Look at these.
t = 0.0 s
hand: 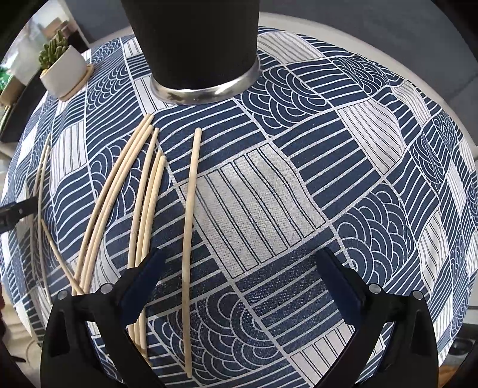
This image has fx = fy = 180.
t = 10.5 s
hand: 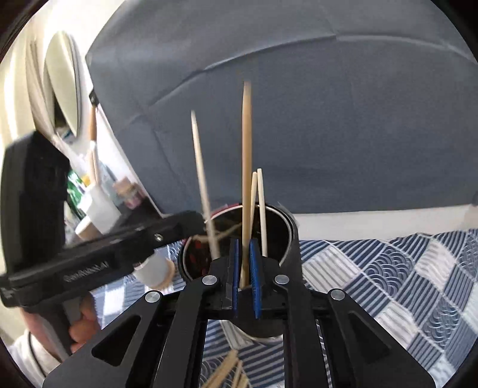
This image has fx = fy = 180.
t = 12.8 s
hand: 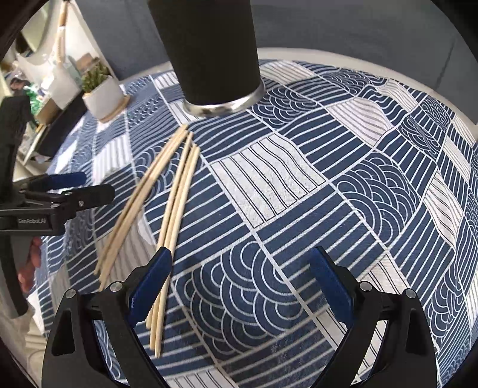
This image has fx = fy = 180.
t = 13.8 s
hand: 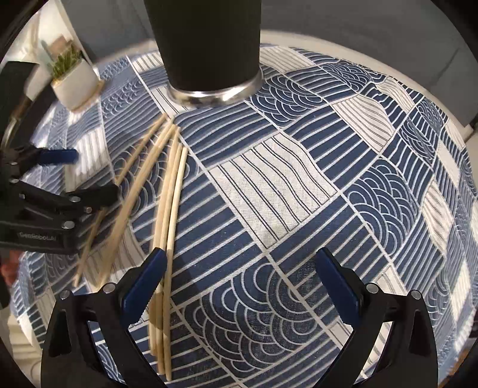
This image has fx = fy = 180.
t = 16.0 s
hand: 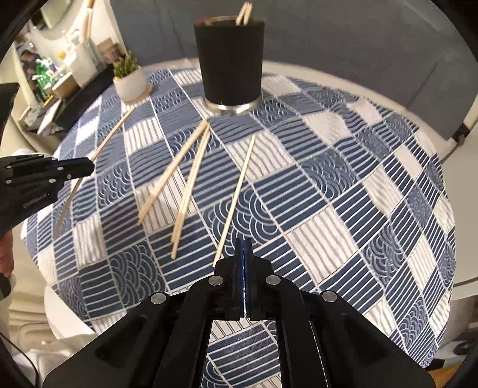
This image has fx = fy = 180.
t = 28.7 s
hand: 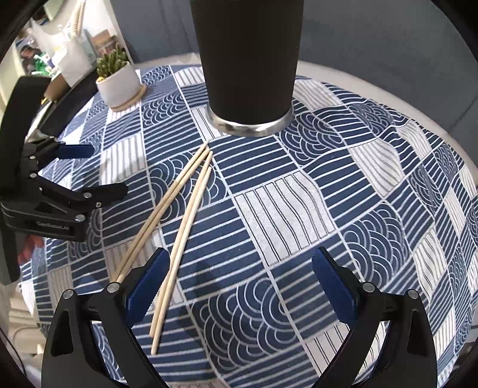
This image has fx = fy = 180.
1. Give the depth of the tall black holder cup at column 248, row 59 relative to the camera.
12.4 centimetres.
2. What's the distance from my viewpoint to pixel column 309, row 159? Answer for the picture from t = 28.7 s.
18.2 centimetres.
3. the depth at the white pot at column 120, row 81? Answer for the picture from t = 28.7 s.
21.1 centimetres.
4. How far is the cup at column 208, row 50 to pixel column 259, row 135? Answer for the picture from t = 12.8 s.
10.3 centimetres.
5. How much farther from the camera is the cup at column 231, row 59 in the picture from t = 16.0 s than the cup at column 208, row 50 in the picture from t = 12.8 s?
7.3 centimetres.
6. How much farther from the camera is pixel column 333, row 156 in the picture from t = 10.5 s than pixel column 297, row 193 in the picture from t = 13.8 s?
13.1 centimetres.
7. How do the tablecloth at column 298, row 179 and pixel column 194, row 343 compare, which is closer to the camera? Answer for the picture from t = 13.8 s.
Pixel column 194, row 343.
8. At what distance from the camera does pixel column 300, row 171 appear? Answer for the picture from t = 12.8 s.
14.6 centimetres.
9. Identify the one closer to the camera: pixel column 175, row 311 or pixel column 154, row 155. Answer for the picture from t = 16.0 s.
Pixel column 175, row 311.
